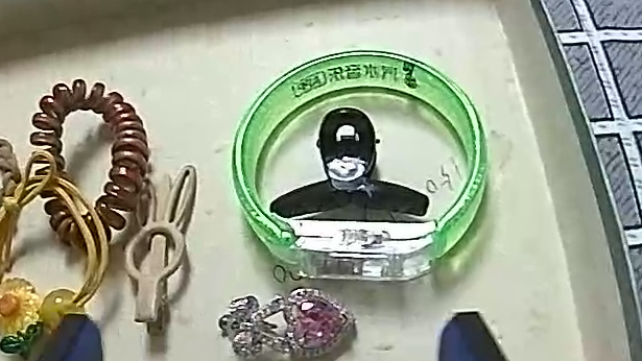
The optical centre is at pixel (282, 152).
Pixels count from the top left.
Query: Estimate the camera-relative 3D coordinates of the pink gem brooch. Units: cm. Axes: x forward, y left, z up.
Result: (16.4, -1.0, -4.2)
